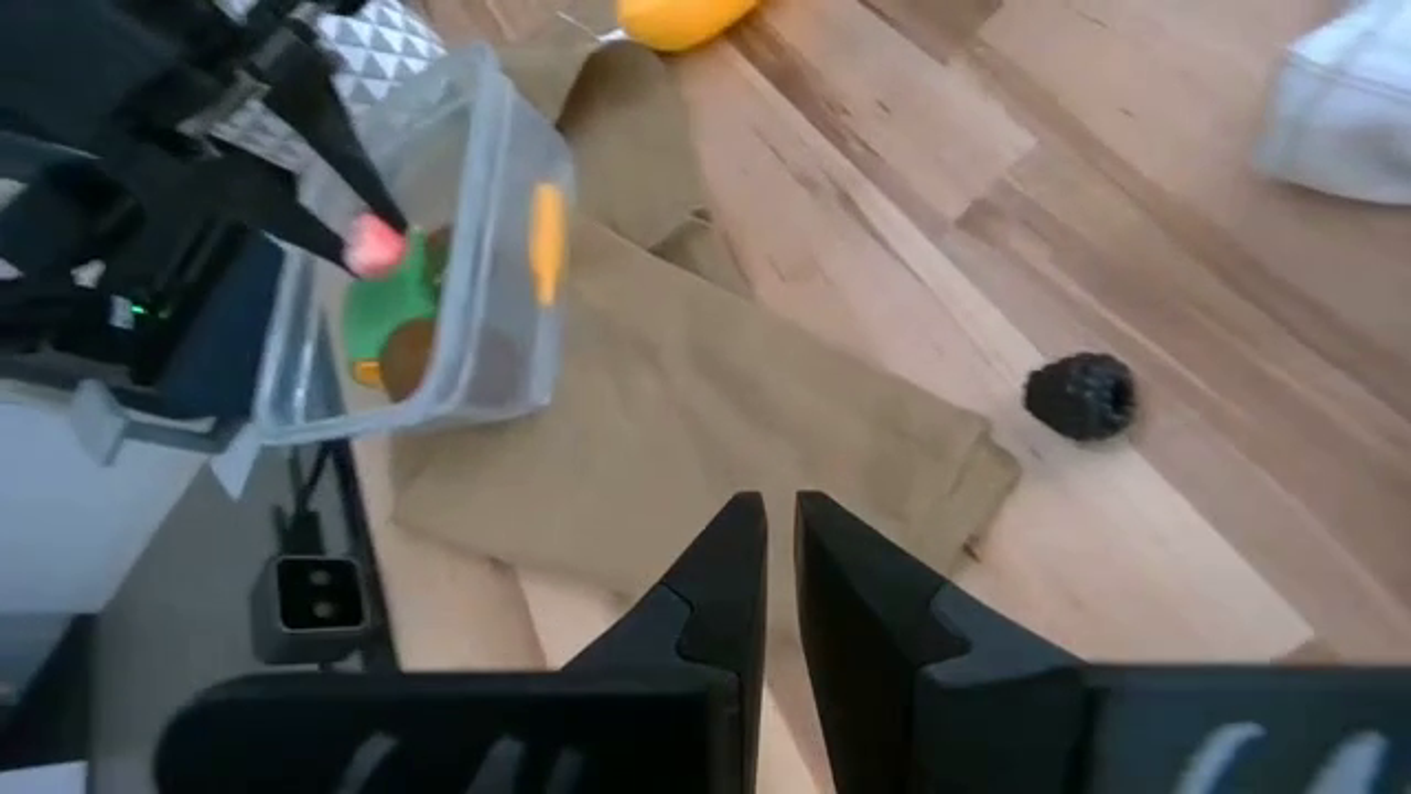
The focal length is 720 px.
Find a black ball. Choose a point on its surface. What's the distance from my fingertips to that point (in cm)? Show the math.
Where the fingertips would meet: at (789, 521), depth ≈ 10.9 cm
Black ball: at (1081, 393), depth ≈ 17.9 cm
Forward = object depth - fingertip depth = 17.9 - 10.9 = 7.0 cm
Right of the fingertips ≈ 8.0 cm
Down from the fingertips ≈ -2.0 cm
Distance = sqrt(forward^2 + right^2 + down^2) = sqrt(7.0^2 + 8.0^2 + (-2.0)^2) = 10.8 cm
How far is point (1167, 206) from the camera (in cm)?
19.5
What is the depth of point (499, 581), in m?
0.32
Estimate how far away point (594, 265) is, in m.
0.32
